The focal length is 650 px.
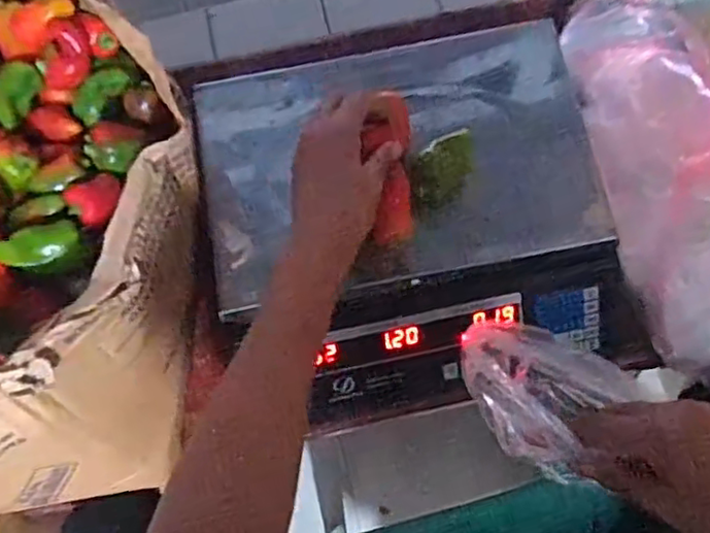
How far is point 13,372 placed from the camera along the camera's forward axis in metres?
0.40

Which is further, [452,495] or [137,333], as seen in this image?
[452,495]

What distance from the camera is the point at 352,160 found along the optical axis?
1.570 ft

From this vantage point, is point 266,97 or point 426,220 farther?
point 266,97

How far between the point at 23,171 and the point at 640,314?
21.83 inches

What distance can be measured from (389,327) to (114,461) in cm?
24.7

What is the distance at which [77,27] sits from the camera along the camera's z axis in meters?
0.61

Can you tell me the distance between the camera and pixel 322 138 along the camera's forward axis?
478 mm

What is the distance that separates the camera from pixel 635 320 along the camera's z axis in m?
0.59

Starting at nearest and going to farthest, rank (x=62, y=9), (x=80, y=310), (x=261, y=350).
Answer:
(x=261, y=350)
(x=80, y=310)
(x=62, y=9)

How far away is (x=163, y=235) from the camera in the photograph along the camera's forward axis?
500 millimetres

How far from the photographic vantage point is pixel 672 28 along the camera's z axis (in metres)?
0.65

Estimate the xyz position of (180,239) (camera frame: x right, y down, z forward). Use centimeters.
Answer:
(-13.7, -1.9, 53.0)

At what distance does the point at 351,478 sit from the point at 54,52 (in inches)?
27.14

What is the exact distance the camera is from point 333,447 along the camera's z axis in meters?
1.00

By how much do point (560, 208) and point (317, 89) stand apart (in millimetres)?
249

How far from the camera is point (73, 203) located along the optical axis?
54.3 centimetres

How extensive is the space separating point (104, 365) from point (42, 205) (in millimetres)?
167

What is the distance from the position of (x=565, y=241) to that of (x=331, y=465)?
60.1cm

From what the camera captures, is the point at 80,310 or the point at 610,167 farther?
the point at 610,167

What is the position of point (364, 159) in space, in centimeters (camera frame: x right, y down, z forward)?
(0.8, -7.6, 48.2)

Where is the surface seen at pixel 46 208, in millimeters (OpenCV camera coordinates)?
(-246, -43, 546)

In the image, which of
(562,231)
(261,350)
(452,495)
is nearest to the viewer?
(261,350)
